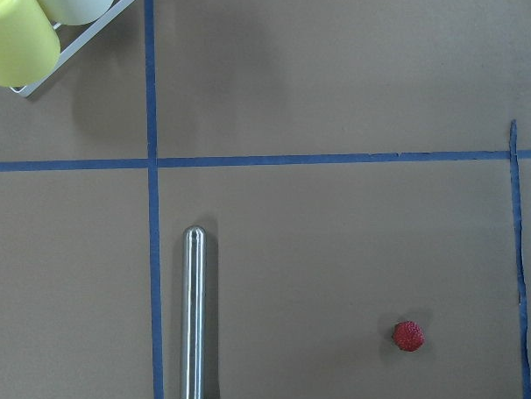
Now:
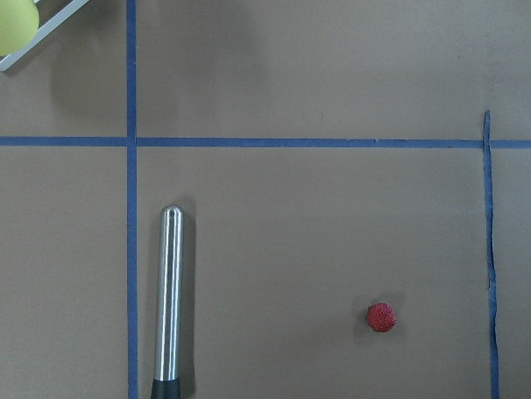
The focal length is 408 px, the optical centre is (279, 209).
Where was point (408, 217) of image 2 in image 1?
[434, 231]
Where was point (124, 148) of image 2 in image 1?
[146, 170]
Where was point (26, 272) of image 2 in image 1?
[52, 295]
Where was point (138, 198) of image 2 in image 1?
[160, 220]
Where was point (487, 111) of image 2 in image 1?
[513, 121]
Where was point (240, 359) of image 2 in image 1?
[265, 379]
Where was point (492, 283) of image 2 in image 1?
[523, 298]
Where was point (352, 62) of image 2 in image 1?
[372, 75]
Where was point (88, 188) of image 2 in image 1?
[111, 211]
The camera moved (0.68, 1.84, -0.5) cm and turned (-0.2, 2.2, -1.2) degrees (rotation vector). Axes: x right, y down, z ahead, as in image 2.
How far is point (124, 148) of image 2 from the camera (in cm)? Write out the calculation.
In image 1: (146, 170)
Lens distortion: small
With the camera's turn undone = (146, 170) rotated by (0.2, -2.2, 1.2) degrees = (129, 165)
Shift in y = 165 - 148 = 17 px
Pixels from centre = 165 - 209 = -44 px
Depth = (focal length * move down - pixels from centre * move ahead) / shift = (408 * 1.84 - (-44) * (-0.5)) / 17 = (750.72 - 22) / 17 = 728.72 / 17 = 42.9 cm
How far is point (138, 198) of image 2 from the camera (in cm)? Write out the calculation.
In image 1: (160, 220)
Lens distortion: small
With the camera's turn undone = (160, 220) rotated by (0.2, -2.2, 1.2) degrees = (143, 216)
Shift in y = 216 - 198 = 18 px
Pixels from centre = 216 - 209 = 7 px
Depth = (focal length * move down - pixels from centre * move ahead) / shift = (408 * 1.84 - 7 * (-0.5)) / 18 = (750.72 - (-3.5)) / 18 = 754.22 / 18 = 41.9 cm
